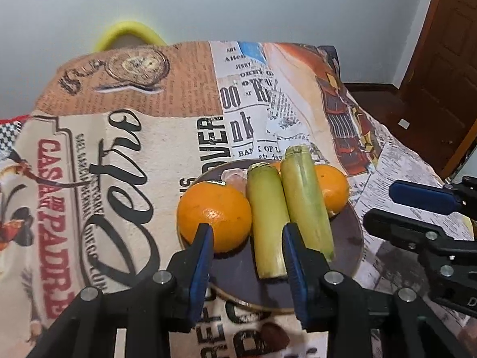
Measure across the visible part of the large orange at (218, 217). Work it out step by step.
Physical size ≈ 6.5 cm
Edge pixels: (176, 215), (252, 220)
Apparent size = sqrt((252 - 176)^2 + (220 - 215)^2) = 76 px
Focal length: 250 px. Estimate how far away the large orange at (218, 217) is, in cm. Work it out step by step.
Distance = focal length * physical size / apparent size = 250 * 6.5 / 76 = 21.4 cm
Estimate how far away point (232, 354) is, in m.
0.162
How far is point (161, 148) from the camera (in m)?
0.322
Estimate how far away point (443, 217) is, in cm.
29.2
